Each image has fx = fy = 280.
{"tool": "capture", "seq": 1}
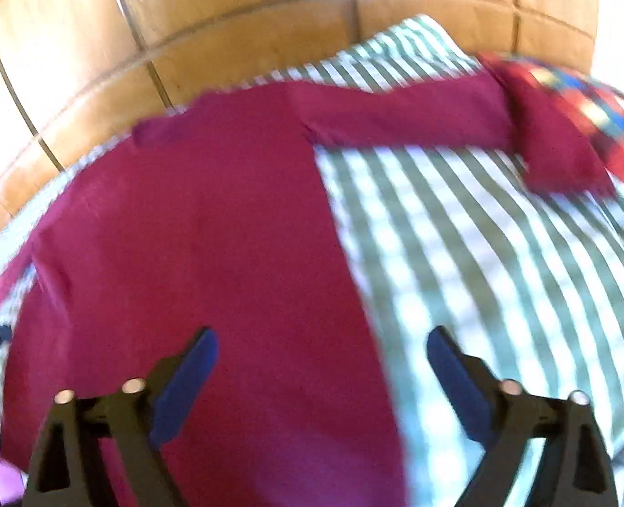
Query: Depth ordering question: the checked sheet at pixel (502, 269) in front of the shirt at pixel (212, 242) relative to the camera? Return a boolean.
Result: true
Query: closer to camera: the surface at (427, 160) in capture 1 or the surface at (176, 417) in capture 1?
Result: the surface at (176, 417) in capture 1
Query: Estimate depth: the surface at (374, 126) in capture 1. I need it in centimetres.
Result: about 23.9 cm
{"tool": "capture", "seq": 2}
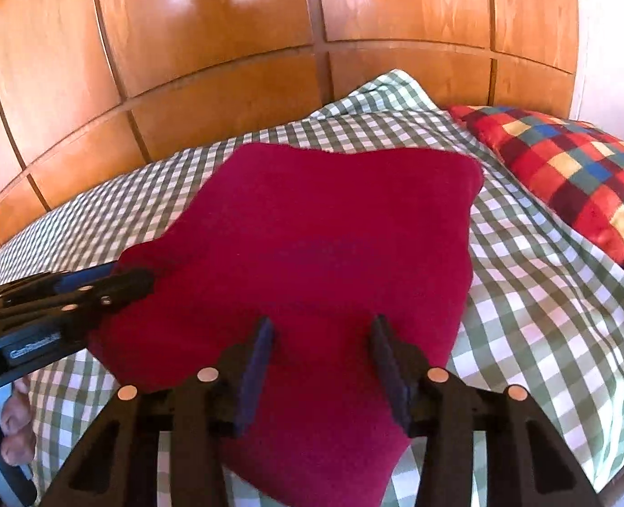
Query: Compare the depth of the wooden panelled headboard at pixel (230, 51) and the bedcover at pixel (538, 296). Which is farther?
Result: the wooden panelled headboard
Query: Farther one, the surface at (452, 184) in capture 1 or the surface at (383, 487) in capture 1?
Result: the surface at (452, 184) in capture 1
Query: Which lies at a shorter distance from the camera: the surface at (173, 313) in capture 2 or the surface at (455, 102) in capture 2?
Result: the surface at (173, 313) in capture 2
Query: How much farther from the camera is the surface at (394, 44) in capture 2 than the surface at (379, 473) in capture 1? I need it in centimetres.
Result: 25.8 cm
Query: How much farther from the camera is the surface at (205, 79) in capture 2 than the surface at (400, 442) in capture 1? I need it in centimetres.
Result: 27.4 cm
